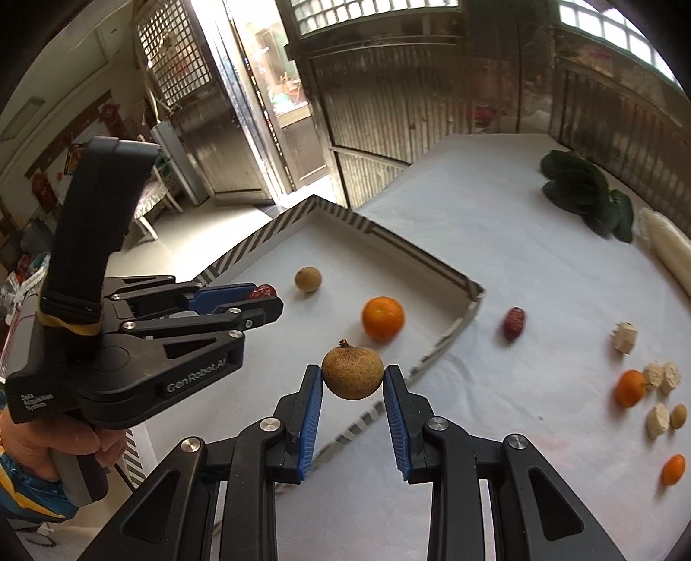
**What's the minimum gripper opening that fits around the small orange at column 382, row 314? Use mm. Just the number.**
32

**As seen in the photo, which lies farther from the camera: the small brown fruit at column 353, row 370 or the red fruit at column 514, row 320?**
red fruit

